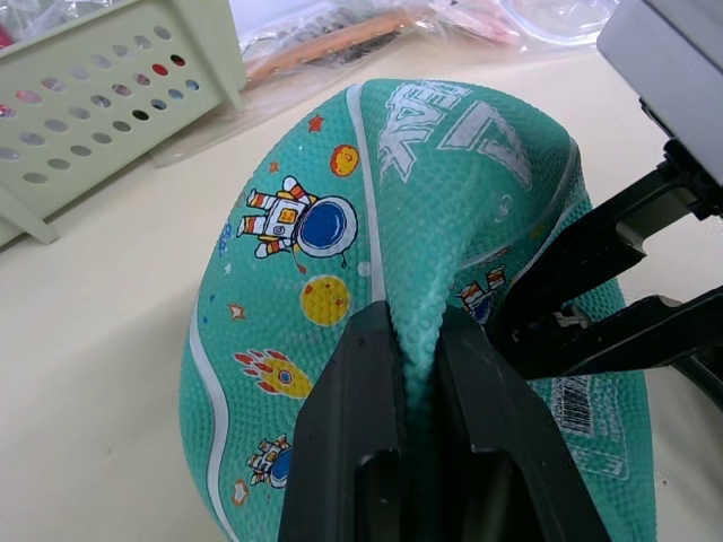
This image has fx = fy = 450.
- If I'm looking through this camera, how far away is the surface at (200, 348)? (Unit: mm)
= 130
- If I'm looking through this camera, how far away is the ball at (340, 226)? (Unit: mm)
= 121
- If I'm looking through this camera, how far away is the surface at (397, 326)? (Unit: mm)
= 74
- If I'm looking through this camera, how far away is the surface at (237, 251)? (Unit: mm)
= 132
